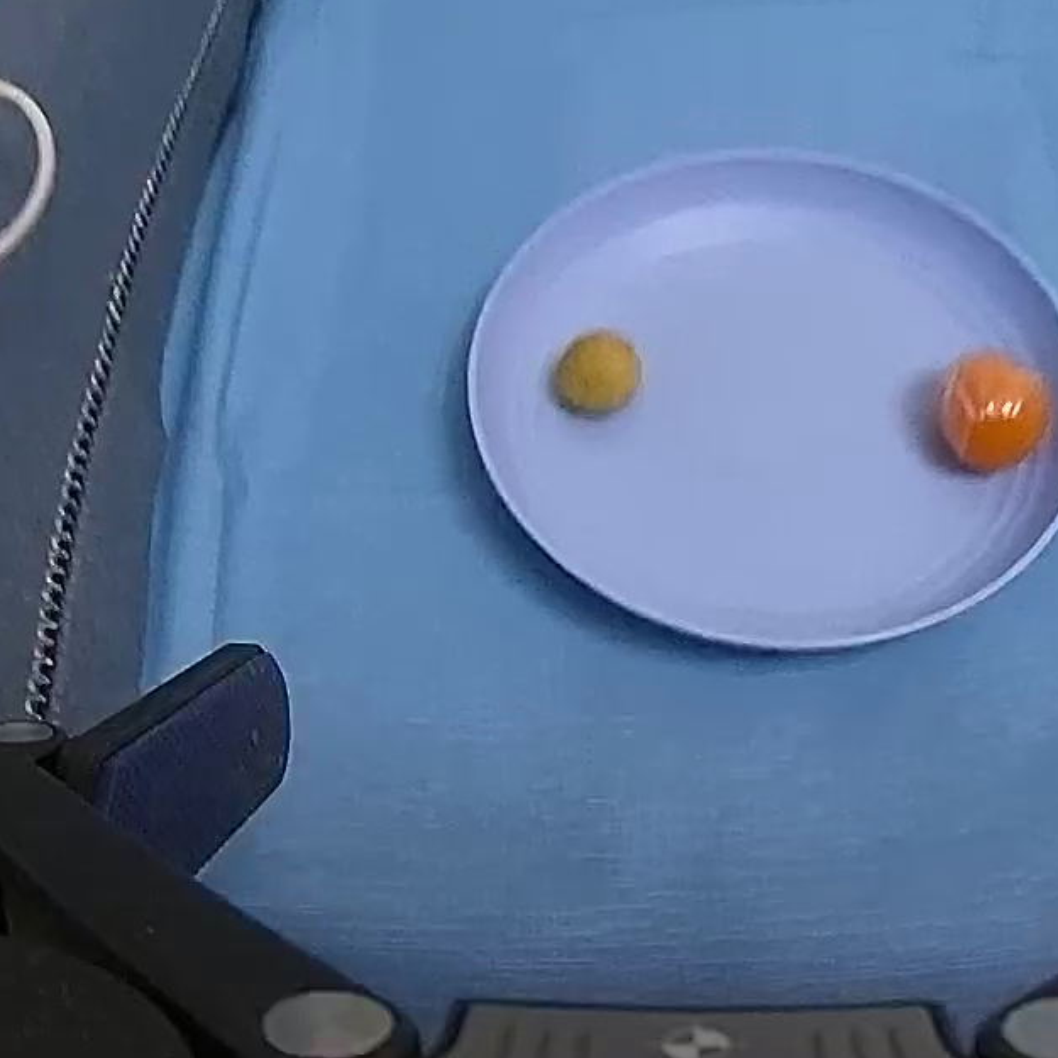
What does the orange at (992,403) measure across?
(a) 2.8 inches
(b) 2.0 inches
(c) 3.9 inches
(d) 1.4 inches
(d)
i need the depth for the small yellow-brown round fruit at (596,373)
(a) 15.8 inches
(b) 9.8 inches
(a)
If I'm looking through this camera, how far away is the pale blue plate?
(a) 15.4 inches
(b) 22.0 inches
(a)
